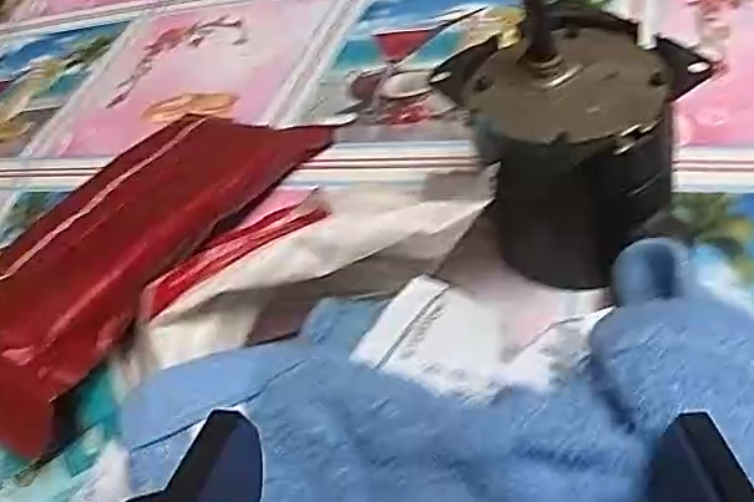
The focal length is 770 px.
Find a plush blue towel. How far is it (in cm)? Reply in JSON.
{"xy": [458, 478], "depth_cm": 13.1}
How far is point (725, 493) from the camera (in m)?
0.092
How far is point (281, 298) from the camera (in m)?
0.197
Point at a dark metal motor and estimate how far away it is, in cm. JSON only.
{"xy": [576, 155], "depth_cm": 18.3}
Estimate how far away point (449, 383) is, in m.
0.170
